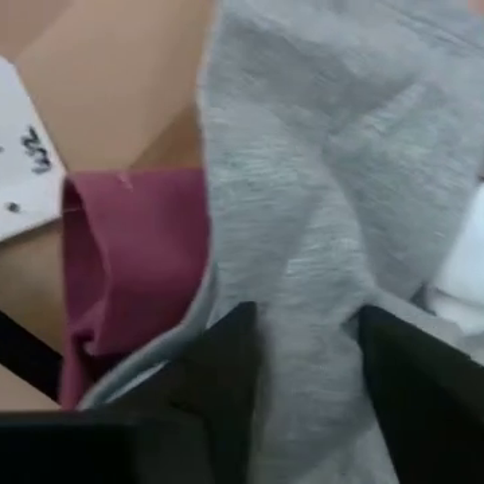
Input: How far away along the pointing direction is the sock at <340, 202> from the gripper fingertips?
(a) 6.2 cm (b) 3.0 cm (c) 1.5 cm
Output: c
Input: What is the up/down distance the TCP must travel in the tool frame to align with the sock at <340, 202>?
(a) 2.7 cm down (b) 2.7 cm up
Output: b
Input: The sock at <340, 202>, left or right of the fingertips, and how much?
Output: 0.8 cm right
